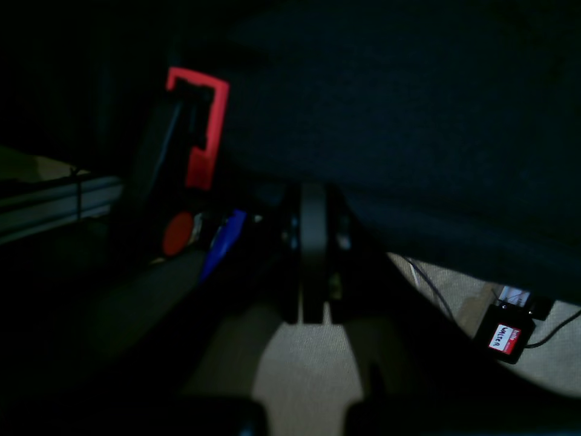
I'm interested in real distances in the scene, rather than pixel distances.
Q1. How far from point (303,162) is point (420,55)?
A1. 0.068 metres.

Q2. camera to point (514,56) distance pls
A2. 0.122 metres.

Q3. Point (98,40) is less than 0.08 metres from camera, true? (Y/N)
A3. N.

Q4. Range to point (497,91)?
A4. 0.128 metres.

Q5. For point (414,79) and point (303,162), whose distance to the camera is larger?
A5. Point (303,162).

